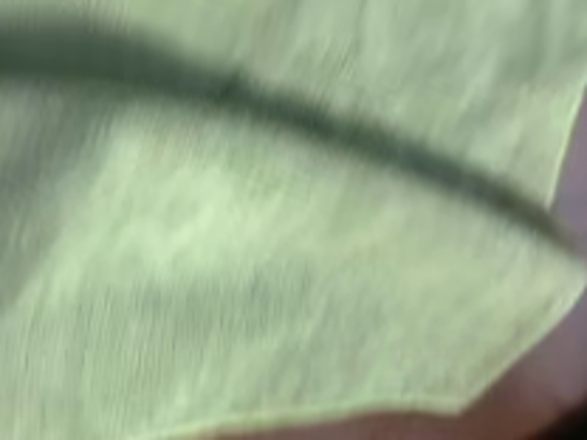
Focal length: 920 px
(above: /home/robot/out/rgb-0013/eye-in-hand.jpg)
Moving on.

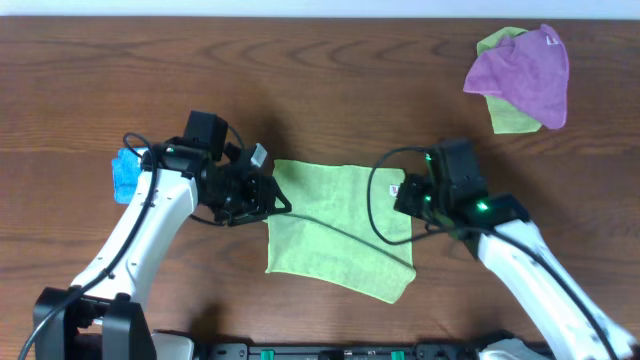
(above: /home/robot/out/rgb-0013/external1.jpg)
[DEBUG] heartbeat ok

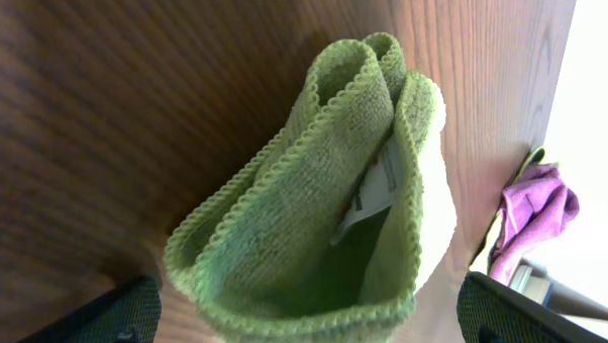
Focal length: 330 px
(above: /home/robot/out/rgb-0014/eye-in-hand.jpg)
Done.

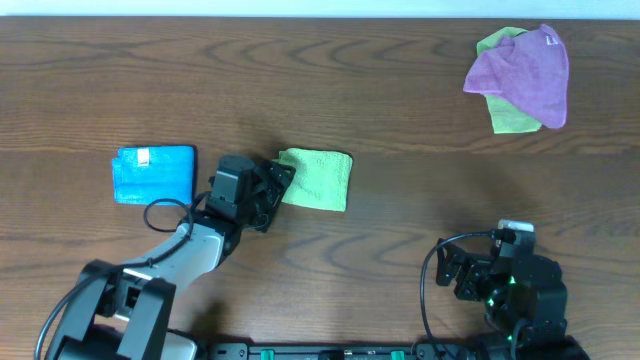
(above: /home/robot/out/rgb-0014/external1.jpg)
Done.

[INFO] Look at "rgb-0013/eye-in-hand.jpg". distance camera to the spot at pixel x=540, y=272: 14.7 in.
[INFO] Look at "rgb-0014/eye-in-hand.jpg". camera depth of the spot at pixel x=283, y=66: 4.2 in.
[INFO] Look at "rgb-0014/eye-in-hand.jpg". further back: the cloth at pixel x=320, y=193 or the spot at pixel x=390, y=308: The cloth at pixel x=320, y=193.
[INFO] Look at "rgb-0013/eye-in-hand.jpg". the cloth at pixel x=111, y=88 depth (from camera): 8.2 in.
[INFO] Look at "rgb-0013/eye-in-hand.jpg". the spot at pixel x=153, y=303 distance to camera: 9.6 in.
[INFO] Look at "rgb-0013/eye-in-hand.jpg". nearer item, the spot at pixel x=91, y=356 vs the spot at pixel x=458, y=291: The spot at pixel x=91, y=356.
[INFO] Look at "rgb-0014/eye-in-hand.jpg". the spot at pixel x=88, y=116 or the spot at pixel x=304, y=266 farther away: The spot at pixel x=304, y=266.
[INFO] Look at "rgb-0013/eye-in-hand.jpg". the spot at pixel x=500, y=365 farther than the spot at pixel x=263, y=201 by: 5.3 in.
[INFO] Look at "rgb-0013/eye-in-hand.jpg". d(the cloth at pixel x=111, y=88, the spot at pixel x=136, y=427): 4.0 in.
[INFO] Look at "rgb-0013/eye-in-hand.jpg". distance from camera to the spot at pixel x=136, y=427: 10.1 in.
